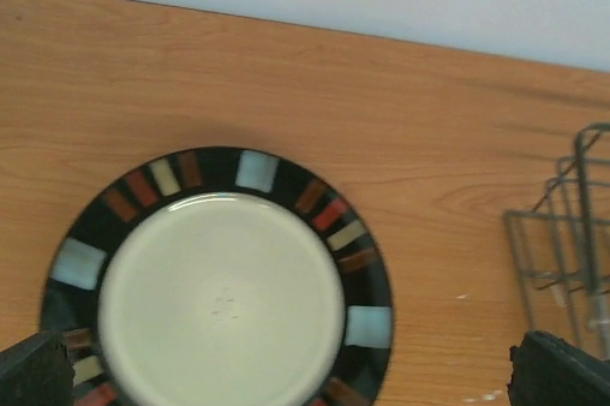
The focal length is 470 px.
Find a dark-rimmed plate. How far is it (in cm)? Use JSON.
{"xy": [222, 309], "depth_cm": 31.4}
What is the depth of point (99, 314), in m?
0.29
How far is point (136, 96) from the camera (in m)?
0.44
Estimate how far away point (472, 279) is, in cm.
41.0
